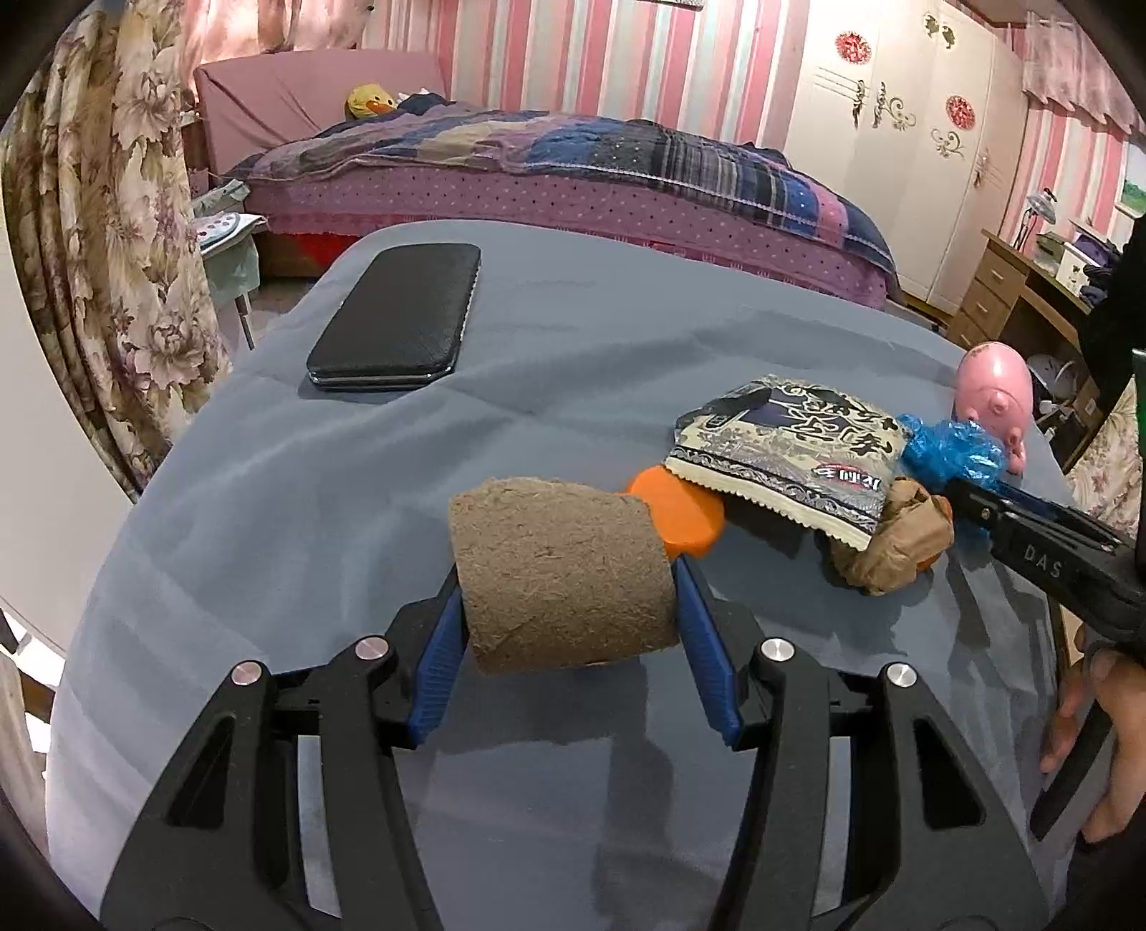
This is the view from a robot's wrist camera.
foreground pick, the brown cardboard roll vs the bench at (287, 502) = the brown cardboard roll
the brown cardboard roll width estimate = 53mm
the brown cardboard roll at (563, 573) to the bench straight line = 115mm
